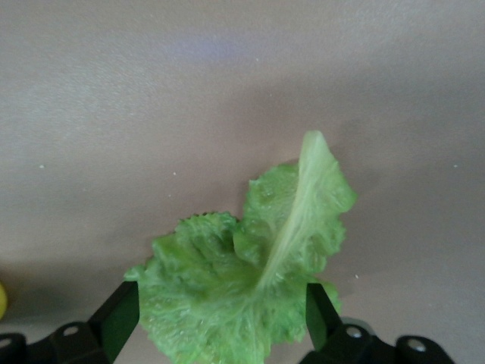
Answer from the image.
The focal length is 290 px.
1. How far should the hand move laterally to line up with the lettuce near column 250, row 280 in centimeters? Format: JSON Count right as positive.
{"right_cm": 1.4}
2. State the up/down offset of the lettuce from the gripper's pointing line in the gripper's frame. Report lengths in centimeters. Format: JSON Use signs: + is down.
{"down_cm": -0.7}
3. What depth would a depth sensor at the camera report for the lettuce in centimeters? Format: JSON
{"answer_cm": 16.0}
